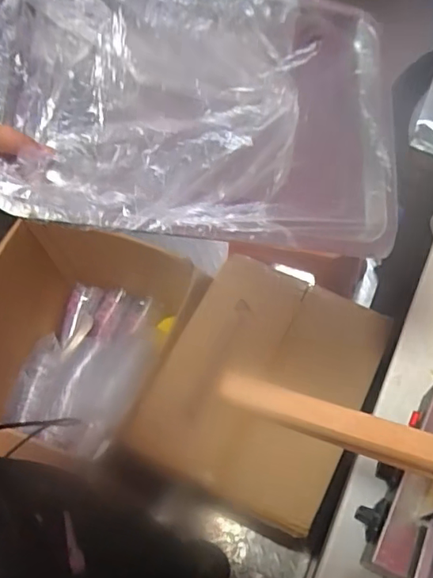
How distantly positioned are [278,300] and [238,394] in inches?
25.49

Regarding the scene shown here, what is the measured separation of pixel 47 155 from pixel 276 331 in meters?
0.71

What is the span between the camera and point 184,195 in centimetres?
46.3

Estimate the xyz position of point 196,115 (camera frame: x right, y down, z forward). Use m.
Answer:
(-0.016, -0.150, 0.486)

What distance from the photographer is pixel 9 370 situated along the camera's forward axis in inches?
55.57

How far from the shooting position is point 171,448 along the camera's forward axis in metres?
1.04

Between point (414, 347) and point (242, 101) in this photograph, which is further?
point (414, 347)

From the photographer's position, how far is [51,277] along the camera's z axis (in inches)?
54.73

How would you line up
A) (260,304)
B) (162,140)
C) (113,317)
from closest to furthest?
1. (162,140)
2. (260,304)
3. (113,317)

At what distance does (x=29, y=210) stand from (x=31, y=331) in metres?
1.06

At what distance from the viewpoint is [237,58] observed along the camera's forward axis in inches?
19.82

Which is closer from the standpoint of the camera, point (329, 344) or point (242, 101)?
point (242, 101)

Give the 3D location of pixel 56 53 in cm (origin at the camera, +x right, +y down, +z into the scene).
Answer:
(-13.7, -20.2, 49.4)

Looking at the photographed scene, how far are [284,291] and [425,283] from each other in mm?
382

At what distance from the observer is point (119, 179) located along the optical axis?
0.46 meters

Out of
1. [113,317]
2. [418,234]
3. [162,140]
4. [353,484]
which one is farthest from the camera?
[113,317]

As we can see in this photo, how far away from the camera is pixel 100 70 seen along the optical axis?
463 millimetres

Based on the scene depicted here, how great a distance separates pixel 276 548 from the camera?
126.3 centimetres

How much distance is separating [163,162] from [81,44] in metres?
0.13

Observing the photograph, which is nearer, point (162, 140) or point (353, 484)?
point (162, 140)

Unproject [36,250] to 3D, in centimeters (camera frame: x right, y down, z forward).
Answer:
(-43.4, -8.8, 133.2)

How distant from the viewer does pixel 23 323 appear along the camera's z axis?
54.92 inches

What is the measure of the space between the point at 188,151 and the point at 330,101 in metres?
0.15
